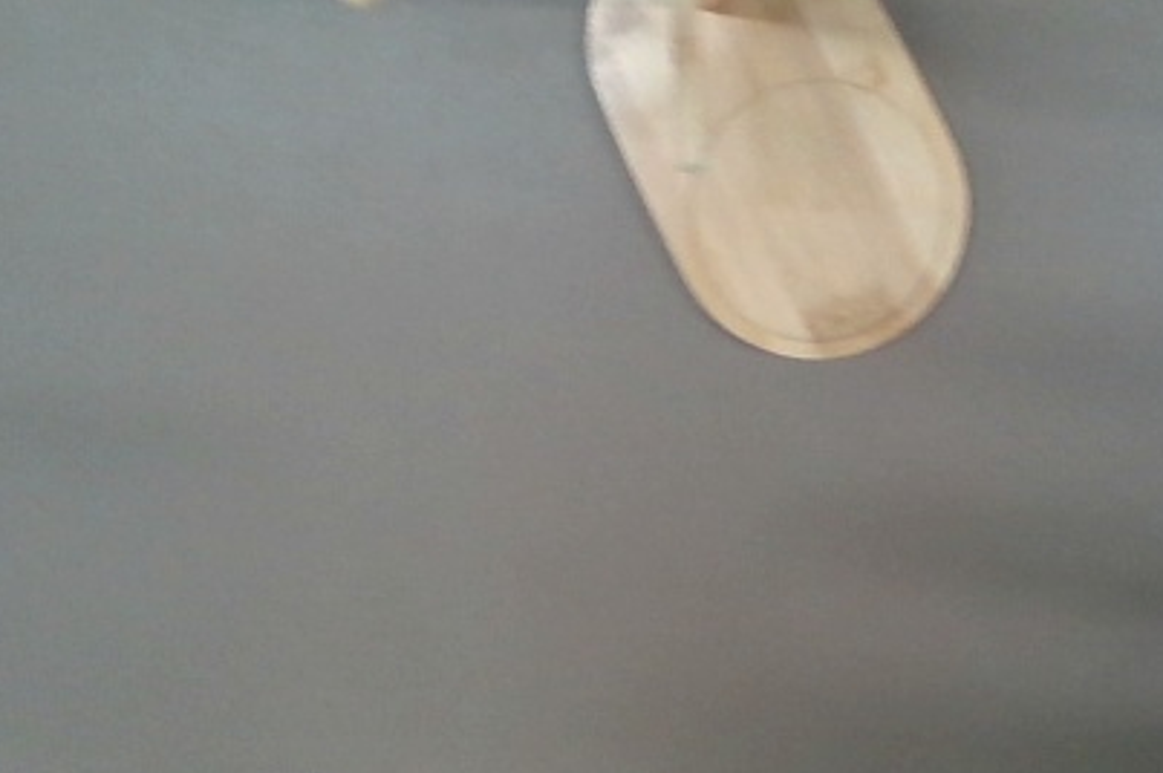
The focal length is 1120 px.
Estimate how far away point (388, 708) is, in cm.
58.5
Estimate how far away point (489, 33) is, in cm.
51.8
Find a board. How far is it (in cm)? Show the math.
Position in the image: (792, 154)
Opposite edges: (642, 195), (911, 60)
Span in pixels = sqrt((911 - 642)^2 + (195 - 60)^2) = 301 px
Real span: about 13.7 cm
Distance from the camera = focal length * real span / span in pixels = 1120 * 13.7 / 301 = 51.0 cm
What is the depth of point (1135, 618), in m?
0.567
